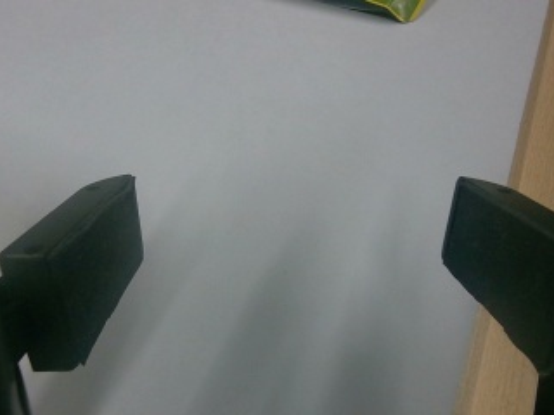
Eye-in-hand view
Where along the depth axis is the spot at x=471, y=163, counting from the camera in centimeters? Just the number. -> 16.2
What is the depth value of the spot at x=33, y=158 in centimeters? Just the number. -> 17.7
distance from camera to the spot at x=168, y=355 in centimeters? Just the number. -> 12.6
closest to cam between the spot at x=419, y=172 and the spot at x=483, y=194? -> spot at x=483, y=194
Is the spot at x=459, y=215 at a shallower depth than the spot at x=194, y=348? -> yes
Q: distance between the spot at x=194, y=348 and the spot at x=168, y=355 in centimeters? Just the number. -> 0.9
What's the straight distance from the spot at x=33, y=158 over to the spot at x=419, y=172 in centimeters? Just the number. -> 17.9
